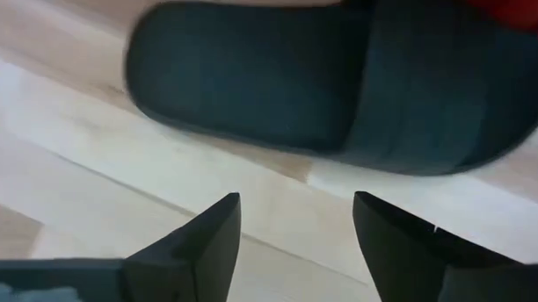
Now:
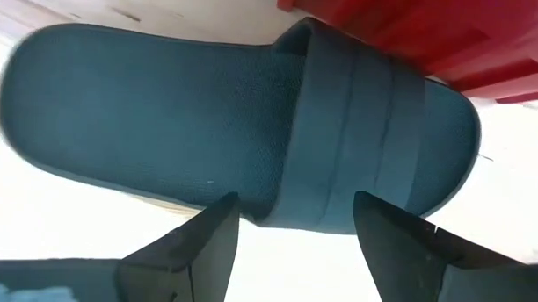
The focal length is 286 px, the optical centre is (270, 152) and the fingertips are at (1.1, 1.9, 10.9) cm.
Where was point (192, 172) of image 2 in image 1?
[277, 120]
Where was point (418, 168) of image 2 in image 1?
[488, 110]
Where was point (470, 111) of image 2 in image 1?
out of view
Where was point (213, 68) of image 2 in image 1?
[291, 29]
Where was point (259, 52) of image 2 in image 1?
[330, 11]
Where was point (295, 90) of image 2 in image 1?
[363, 45]
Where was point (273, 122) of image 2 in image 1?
[345, 74]
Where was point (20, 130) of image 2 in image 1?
[143, 89]
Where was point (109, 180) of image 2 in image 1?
[209, 128]
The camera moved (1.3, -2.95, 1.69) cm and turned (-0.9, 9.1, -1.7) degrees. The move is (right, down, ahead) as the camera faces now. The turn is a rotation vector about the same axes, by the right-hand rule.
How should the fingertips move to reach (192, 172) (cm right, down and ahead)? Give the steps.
Match in image 1: (277, 120)
Lens distortion: small
Corrected for the turn = (277, 120) rotated by (0.9, -9.1, 1.7) degrees = (232, 115)
Disparity in y = 115 - 172 = -57 px
Pixels from centre = 115 - 152 = -37 px
Depth = (focal length * move down - pixels from centre * move ahead) / disparity = (286 * (-2.95) - (-37) * 1.69) / (-57) = (-843.7 - (-62.53)) / (-57) = -781.17 / (-57) = 13.7 cm
Right of the camera = (x - centre x) * depth / focal length = (192 - 270) * 13.7 / 286 = -3.7 cm
Down from the camera = (y - centre y) * depth / focal length = (172 - 152) * 13.7 / 286 = 1.0 cm
From the fingertips = (right, down, depth) - fingertips = (-3.7, 1.0, 13.7) - (1.1, 1.9, 10.9) = (-4.8, -0.9, 2.8) cm
Would the fingertips close on that exact spot? no
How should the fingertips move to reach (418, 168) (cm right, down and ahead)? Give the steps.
Match in image 1: (488, 110)
Lens distortion: small
Corrected for the turn = (488, 110) rotated by (0.9, -9.1, 1.7) degrees = (425, 115)
Disparity in y = 115 - 168 = -53 px
Pixels from centre = 115 - 152 = -37 px
Depth = (focal length * move down - pixels from centre * move ahead) / disparity = (286 * (-2.95) - (-37) * 1.69) / (-53) = (-843.7 - (-62.53)) / (-53) = -781.17 / (-53) = 14.7 cm
Right of the camera = (x - centre x) * depth / focal length = (418 - 270) * 14.7 / 286 = 7.6 cm
Down from the camera = (y - centre y) * depth / focal length = (168 - 152) * 14.7 / 286 = 0.8 cm
From the fingertips = (right, down, depth) - fingertips = (7.6, 0.8, 14.7) - (1.1, 1.9, 10.9) = (6.5, -1.1, 3.8) cm
Would the fingertips close on that exact spot? no
